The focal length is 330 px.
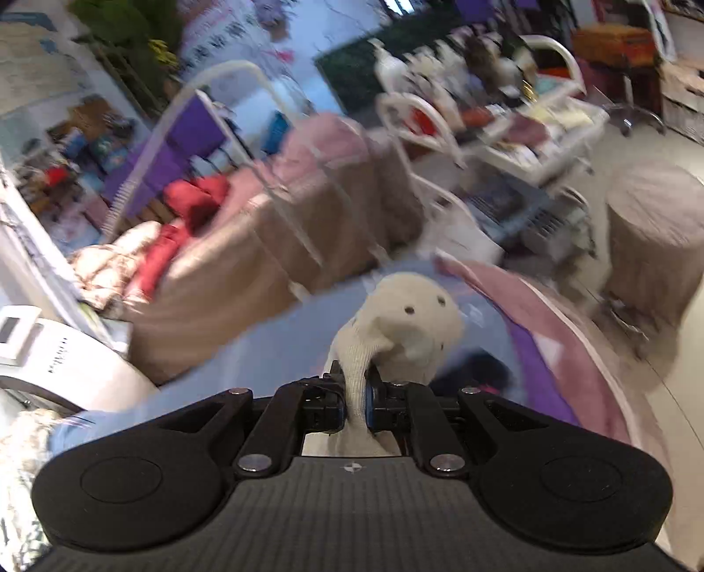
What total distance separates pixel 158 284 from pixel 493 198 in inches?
47.09

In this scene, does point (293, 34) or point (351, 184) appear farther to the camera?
point (293, 34)

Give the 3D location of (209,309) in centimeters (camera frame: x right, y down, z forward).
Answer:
(-56.9, 7.5, 119.5)

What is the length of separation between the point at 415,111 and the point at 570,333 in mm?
674

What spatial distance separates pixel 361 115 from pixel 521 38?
241.8 cm

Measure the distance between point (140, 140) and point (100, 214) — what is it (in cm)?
129.8

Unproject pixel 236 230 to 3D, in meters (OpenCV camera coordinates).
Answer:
(-0.399, -0.201, 1.051)

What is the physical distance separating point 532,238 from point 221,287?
42.35 inches

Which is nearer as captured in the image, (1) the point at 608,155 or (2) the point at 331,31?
(1) the point at 608,155

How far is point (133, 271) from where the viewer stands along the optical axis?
4.153 ft

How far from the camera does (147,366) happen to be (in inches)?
50.90

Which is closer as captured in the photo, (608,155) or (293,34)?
(608,155)

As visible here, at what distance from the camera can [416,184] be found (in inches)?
36.17

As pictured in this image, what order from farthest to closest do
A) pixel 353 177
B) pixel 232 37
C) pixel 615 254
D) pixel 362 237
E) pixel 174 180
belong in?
pixel 232 37 > pixel 174 180 > pixel 362 237 > pixel 353 177 > pixel 615 254

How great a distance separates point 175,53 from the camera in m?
2.171

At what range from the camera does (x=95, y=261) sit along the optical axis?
3.818 ft

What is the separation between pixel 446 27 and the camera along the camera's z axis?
234.6 centimetres

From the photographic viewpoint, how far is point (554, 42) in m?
0.570

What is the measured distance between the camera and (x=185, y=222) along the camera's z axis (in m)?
1.091

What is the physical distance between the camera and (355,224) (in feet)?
3.770

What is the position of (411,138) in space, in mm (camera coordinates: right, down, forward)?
(146, -394, 783)

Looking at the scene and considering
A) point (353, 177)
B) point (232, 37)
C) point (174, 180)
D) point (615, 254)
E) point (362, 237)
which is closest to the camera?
point (615, 254)

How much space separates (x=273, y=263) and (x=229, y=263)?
6.23 inches
